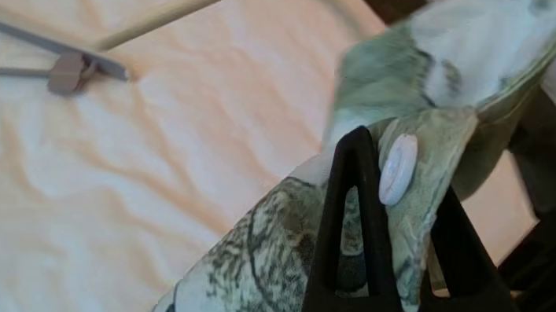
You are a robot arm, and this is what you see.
The distance from the camera to the spot at (49, 308) is 16 inches.
Measured from the camera, the farther of the spot at (130, 75) and the spot at (506, 224) is the spot at (130, 75).
The spot at (235, 144) appears at a camera distance of 20 inches.
Along the camera's viewing axis, the spot at (119, 177) is 19 inches out.
The distance separating the spot at (506, 224) and the spot at (119, 177) is roughly 14 inches.
